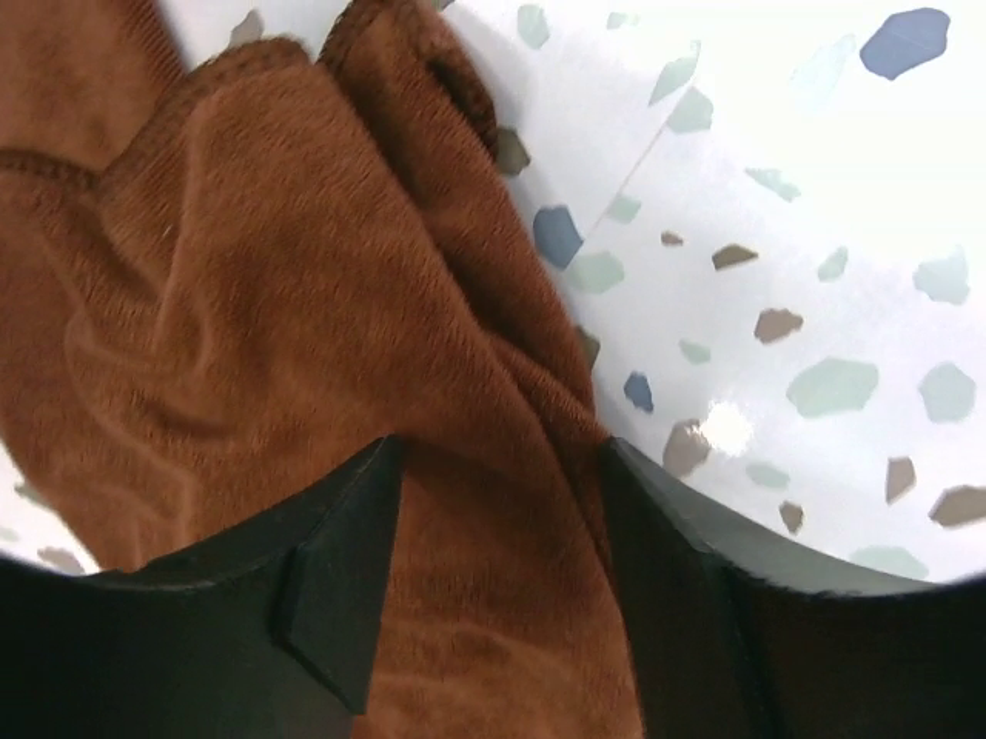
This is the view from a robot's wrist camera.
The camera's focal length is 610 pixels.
<question>How far the fingers are from the brown towel located at (299,276), in cm? Round it. Tell me briefly.</question>
<answer>6 centimeters away.</answer>
